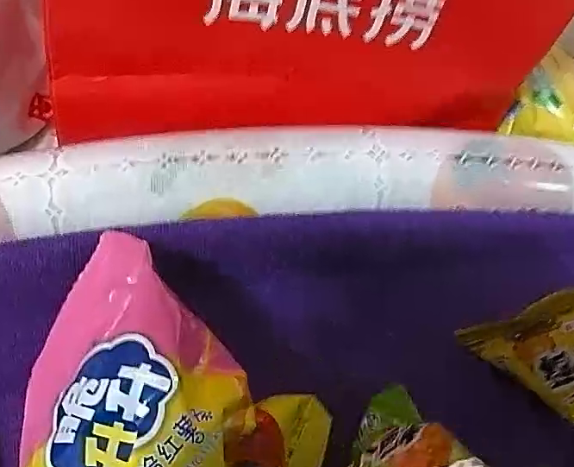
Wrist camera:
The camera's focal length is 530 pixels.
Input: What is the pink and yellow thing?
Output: A snack packet
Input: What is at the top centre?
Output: It is a red bag or package with white Chinese characters on it.
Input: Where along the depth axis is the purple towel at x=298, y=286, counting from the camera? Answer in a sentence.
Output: Relative to the camera, the purple towel at x=298, y=286 sits at a depth of 204 millimeters.
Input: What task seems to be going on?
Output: It isn't clear, but it may be picking up or sorting snack packets.
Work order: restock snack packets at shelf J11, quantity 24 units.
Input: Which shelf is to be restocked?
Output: The shelf to be restocked is J11.
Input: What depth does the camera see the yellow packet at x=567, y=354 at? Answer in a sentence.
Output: The yellow packet at x=567, y=354 sits 170 millimeters from the camera.
